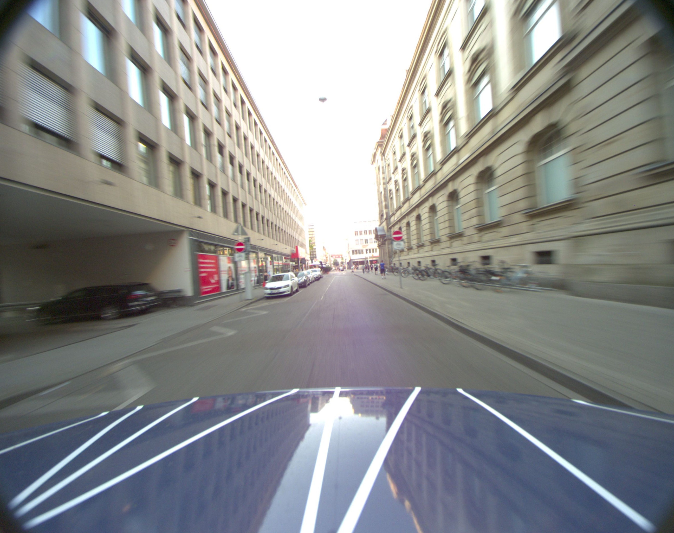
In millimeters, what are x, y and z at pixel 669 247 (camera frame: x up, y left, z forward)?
(419, -6578, 4703)

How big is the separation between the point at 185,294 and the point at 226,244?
5266 mm

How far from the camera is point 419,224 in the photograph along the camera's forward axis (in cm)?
2254

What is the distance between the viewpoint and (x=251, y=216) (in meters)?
22.6

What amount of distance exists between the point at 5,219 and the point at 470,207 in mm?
19150

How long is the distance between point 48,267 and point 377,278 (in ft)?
78.8

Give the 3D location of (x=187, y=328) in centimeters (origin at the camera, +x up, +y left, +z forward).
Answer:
(-212, 546, 854)

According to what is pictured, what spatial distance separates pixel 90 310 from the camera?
9642 mm

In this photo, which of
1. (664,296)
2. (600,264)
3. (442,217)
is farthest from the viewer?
(442,217)

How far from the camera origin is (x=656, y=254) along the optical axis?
4.89 meters

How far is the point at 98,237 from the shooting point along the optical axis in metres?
11.8

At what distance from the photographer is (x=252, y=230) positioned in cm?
2200

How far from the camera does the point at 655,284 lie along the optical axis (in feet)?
16.1

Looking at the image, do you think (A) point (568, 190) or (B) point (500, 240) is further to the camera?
(B) point (500, 240)

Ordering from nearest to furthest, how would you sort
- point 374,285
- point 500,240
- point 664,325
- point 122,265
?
1. point 664,325
2. point 500,240
3. point 122,265
4. point 374,285

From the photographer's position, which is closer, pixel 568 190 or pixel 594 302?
pixel 594 302

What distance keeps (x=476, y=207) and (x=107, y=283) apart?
19.8m

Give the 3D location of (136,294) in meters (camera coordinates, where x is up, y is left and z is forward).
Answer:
(-1.08, 8.66, 10.17)

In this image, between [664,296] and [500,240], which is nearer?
[664,296]

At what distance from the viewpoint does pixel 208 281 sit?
45.9 ft

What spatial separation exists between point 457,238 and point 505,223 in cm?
450

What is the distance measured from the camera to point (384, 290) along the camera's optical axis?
1426cm

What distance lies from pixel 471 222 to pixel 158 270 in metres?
17.0
